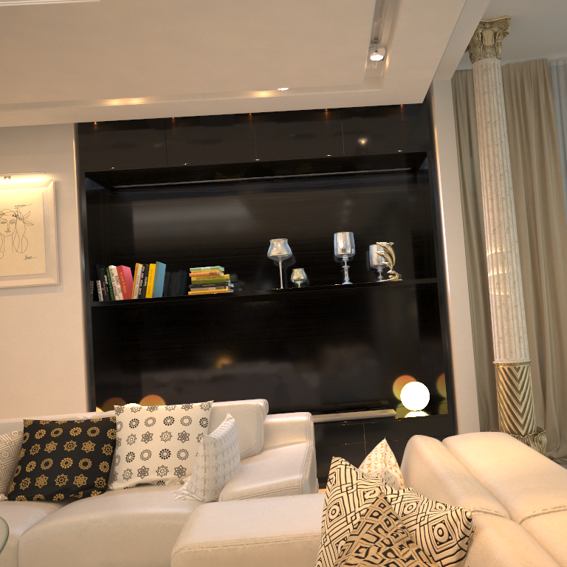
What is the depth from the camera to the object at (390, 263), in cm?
476.2
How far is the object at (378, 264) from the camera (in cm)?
500.6
